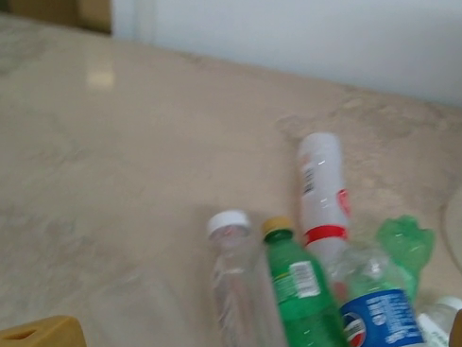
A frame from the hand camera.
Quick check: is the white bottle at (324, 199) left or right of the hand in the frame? Right.
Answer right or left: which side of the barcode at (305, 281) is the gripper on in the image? Left.
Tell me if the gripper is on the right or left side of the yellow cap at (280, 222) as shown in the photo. Left.
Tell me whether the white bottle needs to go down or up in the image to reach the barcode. Down.
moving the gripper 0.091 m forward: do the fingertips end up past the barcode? No.
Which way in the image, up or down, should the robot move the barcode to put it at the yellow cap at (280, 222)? Up.
